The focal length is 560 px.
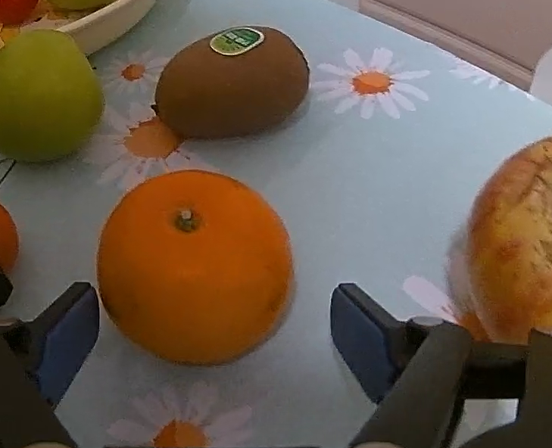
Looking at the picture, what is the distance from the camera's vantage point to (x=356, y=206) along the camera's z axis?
209mm

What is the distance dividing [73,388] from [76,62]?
0.120m

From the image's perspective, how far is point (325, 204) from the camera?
0.687 feet

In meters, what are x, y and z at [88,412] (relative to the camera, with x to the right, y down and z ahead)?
(-0.055, 0.058, 0.157)

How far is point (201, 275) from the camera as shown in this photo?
144 mm

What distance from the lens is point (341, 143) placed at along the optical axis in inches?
9.02

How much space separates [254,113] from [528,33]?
3.583 feet

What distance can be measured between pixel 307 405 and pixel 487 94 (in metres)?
0.165

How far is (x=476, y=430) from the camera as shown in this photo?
14.3 centimetres

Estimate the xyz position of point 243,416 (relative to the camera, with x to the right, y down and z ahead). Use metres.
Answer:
(-0.008, 0.057, 0.159)

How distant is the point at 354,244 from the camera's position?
0.198 meters

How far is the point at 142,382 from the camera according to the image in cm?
16.5

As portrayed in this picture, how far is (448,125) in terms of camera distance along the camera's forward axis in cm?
23.5

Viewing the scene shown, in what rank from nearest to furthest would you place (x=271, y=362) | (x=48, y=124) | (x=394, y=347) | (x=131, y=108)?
1. (x=394, y=347)
2. (x=271, y=362)
3. (x=48, y=124)
4. (x=131, y=108)

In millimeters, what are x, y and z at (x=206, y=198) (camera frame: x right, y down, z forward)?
(-19, -7, 154)

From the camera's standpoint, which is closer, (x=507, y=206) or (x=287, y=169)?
(x=507, y=206)

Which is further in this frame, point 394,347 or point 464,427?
point 464,427

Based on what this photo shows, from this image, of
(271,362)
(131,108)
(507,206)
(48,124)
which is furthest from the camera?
(131,108)

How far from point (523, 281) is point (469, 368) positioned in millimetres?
54

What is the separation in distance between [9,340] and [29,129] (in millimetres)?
126

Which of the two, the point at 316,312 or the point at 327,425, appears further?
the point at 316,312

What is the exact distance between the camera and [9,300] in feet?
0.595

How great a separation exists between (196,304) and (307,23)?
0.192 m
